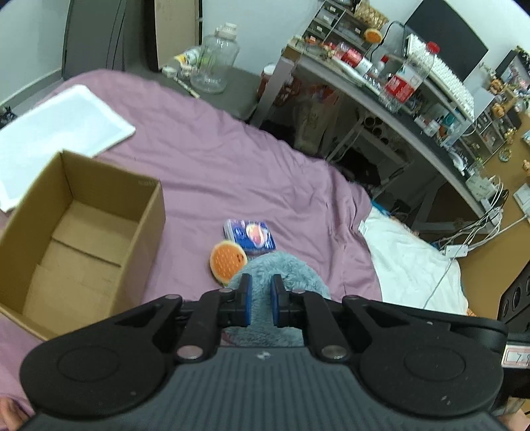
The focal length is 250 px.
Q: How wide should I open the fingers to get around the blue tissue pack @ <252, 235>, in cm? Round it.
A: Approximately 8 cm
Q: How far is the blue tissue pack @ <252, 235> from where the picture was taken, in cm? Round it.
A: Approximately 37 cm
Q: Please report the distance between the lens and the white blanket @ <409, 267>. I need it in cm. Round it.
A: Approximately 56 cm
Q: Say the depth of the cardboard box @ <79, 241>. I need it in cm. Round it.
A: Approximately 26 cm
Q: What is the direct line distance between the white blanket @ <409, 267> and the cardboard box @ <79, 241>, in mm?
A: Approximately 698 mm
